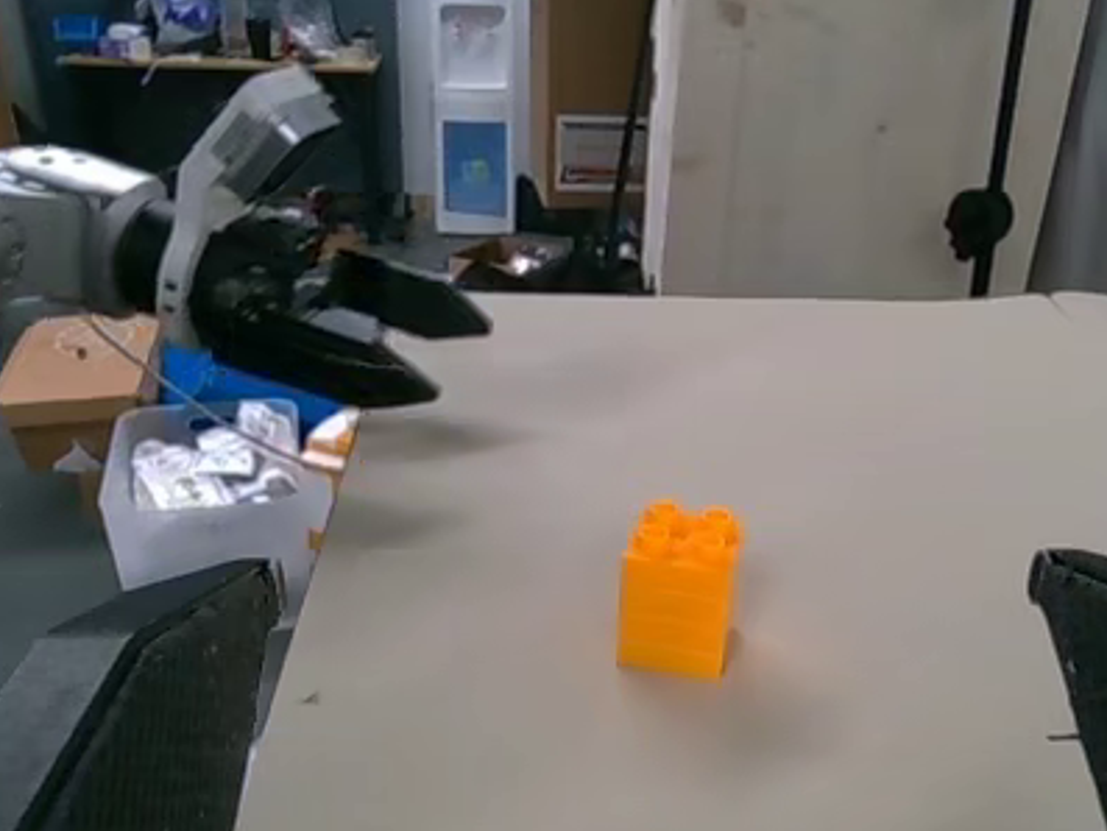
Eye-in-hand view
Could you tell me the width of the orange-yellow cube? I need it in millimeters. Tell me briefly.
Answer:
roughly 30 mm
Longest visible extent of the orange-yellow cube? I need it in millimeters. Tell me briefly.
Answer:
around 47 mm
